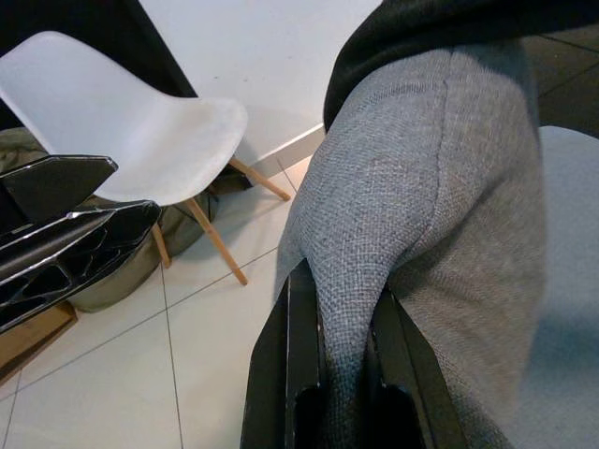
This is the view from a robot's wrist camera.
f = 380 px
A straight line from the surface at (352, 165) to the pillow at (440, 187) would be 2.3 cm long.
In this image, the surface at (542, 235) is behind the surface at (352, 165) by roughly 4.5 cm.
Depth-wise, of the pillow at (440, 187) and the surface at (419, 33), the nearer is the pillow at (440, 187).
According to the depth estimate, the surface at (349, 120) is 12.9 cm from the camera.
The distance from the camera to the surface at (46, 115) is 88.1 cm.
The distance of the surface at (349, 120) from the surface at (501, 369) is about 9.8 cm.
